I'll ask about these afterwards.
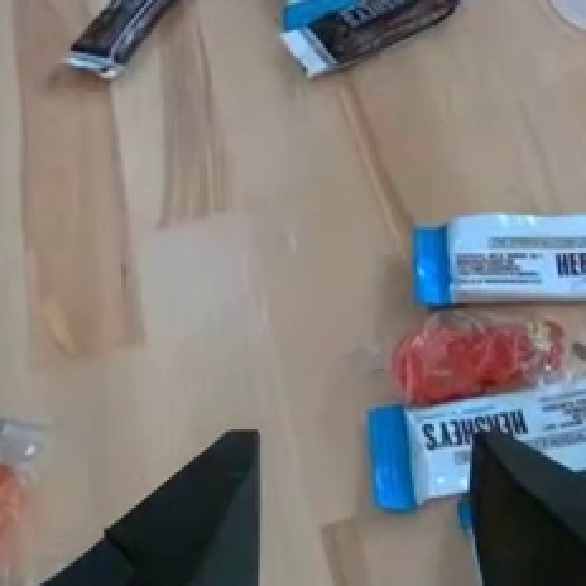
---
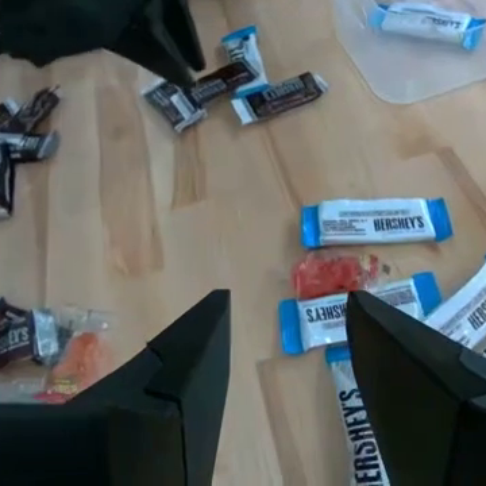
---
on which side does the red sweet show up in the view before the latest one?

right

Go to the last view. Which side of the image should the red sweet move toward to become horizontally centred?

left

